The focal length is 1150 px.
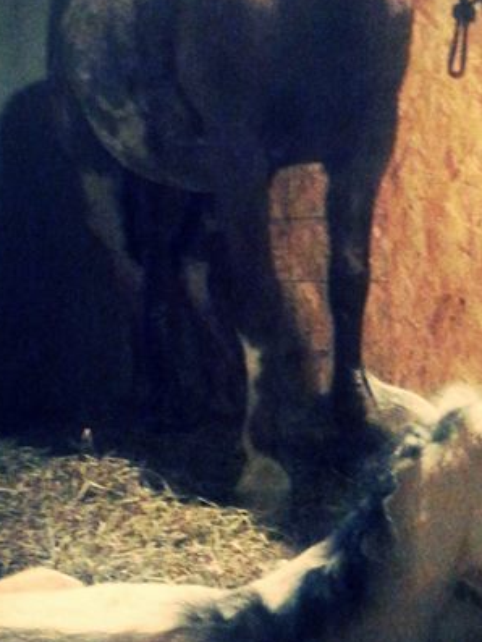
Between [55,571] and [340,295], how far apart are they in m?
0.75

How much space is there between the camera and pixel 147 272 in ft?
7.53

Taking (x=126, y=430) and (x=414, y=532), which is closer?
(x=414, y=532)

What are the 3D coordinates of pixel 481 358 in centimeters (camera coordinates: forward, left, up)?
(233, -49, -8)

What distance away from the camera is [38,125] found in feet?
7.41

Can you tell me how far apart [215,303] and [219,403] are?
198 mm

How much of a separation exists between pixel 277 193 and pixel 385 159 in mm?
240

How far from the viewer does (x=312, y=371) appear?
2.20 meters

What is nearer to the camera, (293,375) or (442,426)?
(442,426)

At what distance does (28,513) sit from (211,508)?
0.32 m

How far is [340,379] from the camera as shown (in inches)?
85.2

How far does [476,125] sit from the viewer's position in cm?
238

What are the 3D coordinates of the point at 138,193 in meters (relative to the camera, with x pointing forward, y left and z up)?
(2.33, 0.20, 0.26)

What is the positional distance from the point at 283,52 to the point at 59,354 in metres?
0.72

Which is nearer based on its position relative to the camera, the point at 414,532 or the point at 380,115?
the point at 414,532

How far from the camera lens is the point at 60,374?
226 centimetres

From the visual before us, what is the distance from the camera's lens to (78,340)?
2276 millimetres

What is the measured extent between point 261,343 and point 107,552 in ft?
1.57

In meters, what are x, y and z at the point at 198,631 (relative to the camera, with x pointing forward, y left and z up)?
(1.72, 0.06, -0.45)

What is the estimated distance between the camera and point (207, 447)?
222 centimetres

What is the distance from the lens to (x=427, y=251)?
7.75ft
